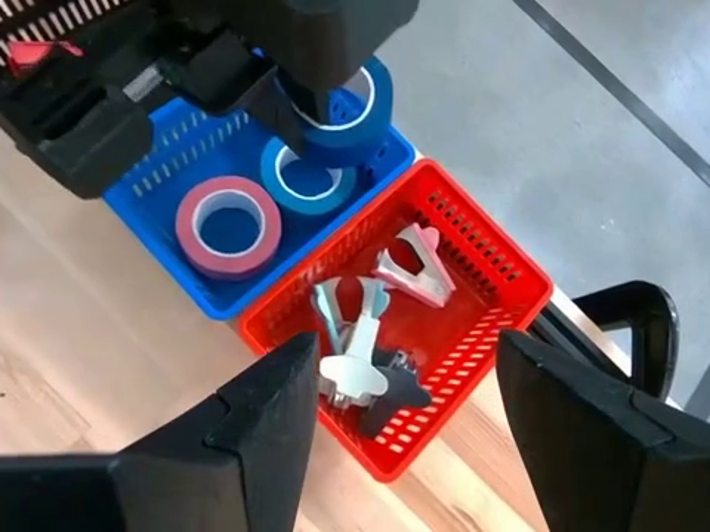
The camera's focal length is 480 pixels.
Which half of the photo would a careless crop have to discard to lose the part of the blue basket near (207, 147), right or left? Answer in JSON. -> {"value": "left"}
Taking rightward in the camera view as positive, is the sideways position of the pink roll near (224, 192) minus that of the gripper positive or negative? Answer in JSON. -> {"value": "negative"}
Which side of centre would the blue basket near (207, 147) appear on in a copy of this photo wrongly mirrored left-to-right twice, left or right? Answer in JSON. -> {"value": "left"}
